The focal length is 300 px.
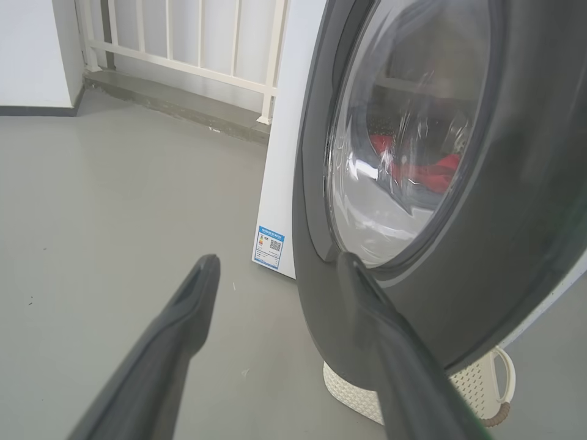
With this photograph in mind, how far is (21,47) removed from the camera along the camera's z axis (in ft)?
3.344

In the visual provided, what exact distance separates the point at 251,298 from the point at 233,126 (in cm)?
87.9

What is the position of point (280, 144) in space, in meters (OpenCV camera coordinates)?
(-0.024, -0.142, 0.574)

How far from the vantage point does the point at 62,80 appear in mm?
1116

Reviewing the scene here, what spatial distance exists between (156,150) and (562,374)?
4.443 ft

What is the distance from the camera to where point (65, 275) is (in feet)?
1.855

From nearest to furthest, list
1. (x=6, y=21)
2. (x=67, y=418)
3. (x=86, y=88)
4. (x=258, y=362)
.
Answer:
1. (x=67, y=418)
2. (x=258, y=362)
3. (x=6, y=21)
4. (x=86, y=88)

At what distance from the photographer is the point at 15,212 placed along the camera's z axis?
0.659 meters

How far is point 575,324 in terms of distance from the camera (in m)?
0.900

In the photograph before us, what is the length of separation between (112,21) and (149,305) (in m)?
1.423

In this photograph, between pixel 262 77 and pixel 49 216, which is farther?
pixel 262 77

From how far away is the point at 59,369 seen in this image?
17.06 inches

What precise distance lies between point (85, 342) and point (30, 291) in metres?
0.162

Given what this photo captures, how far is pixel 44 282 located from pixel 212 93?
1.178 m

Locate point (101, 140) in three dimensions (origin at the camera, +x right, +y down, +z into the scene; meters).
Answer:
(-0.679, -0.282, 1.026)

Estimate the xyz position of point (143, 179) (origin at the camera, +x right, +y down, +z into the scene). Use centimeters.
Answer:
(-45.6, -12.3, 89.0)

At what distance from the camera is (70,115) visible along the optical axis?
44.87 inches

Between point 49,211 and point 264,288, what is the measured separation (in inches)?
21.97

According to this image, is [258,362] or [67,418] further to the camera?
[258,362]

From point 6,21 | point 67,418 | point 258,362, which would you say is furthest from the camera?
point 6,21

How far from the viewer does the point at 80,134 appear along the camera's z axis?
103.3cm

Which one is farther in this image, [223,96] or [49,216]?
[223,96]

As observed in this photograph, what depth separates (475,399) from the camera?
51.5 centimetres
